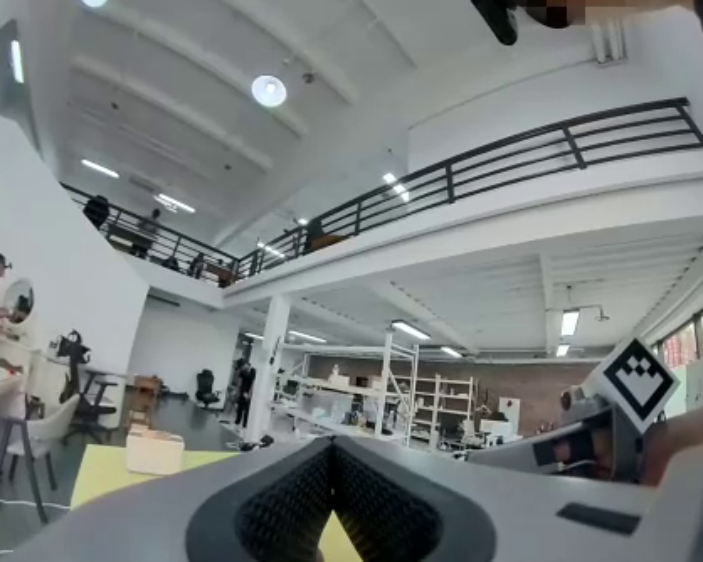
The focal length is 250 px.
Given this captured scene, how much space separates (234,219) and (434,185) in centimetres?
636.7

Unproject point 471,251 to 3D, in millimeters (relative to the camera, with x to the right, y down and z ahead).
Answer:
(1003, -257, 2055)

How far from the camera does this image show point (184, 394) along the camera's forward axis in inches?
205.37

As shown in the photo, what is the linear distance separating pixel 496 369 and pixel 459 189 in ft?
17.186

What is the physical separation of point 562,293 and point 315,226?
383.5 cm

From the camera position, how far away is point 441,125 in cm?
323.4

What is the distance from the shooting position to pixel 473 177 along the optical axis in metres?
2.475

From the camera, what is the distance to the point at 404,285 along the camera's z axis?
359.0cm

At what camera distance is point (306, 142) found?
545.4cm

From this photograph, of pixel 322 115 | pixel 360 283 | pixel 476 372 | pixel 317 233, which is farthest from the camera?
pixel 476 372

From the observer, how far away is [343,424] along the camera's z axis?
249.7 centimetres

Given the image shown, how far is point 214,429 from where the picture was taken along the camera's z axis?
11.479 feet

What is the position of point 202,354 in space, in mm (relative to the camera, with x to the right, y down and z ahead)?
(-3921, 1885, 5835)

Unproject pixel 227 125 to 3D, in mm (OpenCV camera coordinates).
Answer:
(-2818, -3774, 5200)

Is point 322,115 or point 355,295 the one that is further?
point 322,115

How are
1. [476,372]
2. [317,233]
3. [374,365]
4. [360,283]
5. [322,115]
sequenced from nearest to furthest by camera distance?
[360,283], [317,233], [322,115], [476,372], [374,365]

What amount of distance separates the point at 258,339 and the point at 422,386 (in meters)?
5.052

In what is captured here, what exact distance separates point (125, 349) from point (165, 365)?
113.66 inches

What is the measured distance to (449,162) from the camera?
2741 mm

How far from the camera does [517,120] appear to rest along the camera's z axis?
8.061ft

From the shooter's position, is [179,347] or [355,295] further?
[179,347]

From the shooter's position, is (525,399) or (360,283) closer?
(360,283)

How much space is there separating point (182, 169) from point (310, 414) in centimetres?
749.3
